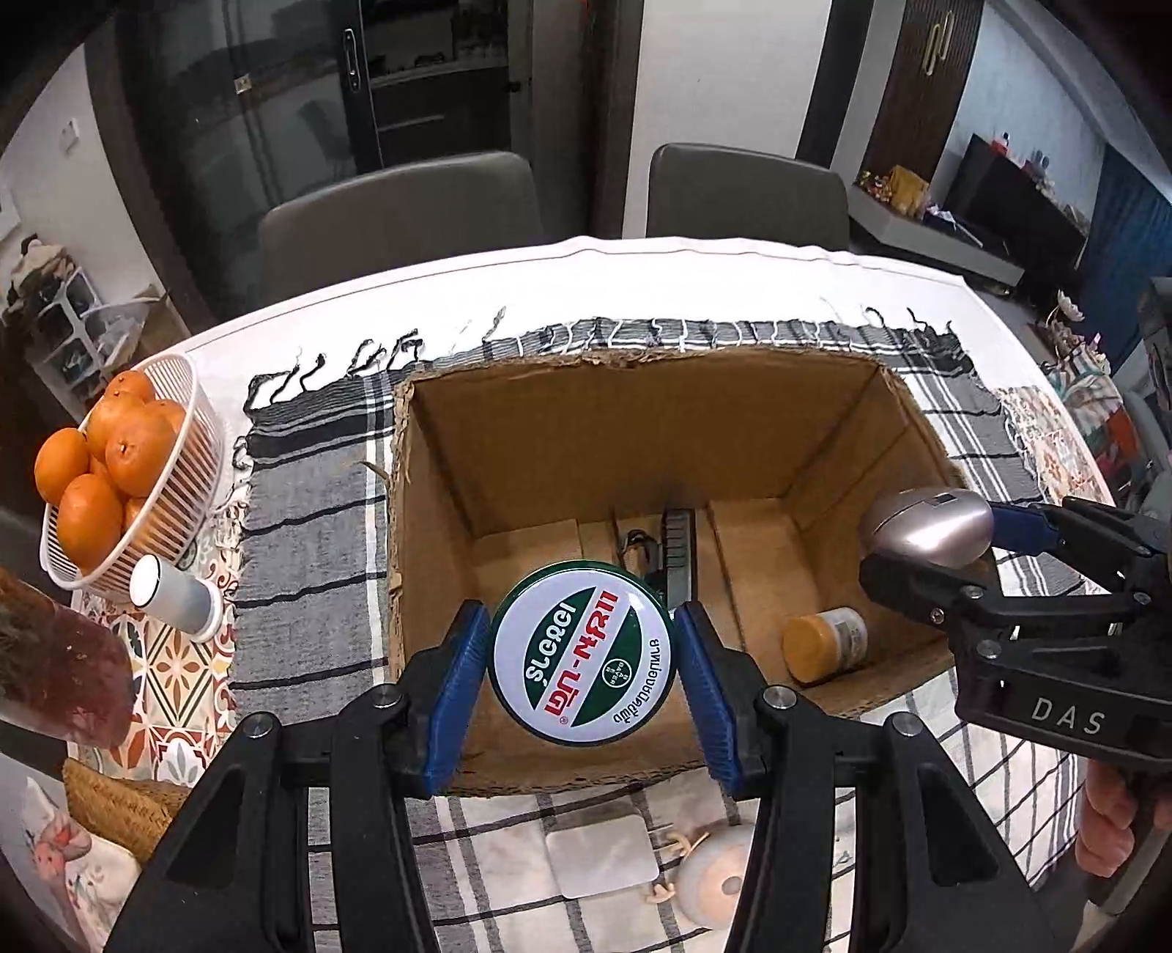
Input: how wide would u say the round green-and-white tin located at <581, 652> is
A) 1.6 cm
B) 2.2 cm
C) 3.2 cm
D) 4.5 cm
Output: D)
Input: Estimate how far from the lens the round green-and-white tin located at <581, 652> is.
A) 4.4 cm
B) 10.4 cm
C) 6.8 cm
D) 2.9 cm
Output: B)
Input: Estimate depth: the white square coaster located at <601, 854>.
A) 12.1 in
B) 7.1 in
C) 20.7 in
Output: B)
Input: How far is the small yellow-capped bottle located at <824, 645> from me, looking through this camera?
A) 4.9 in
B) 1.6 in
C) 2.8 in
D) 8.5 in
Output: D)
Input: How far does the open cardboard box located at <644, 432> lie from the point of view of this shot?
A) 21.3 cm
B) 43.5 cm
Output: A)
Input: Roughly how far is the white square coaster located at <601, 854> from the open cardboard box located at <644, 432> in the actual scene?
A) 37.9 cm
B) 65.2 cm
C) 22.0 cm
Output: C)
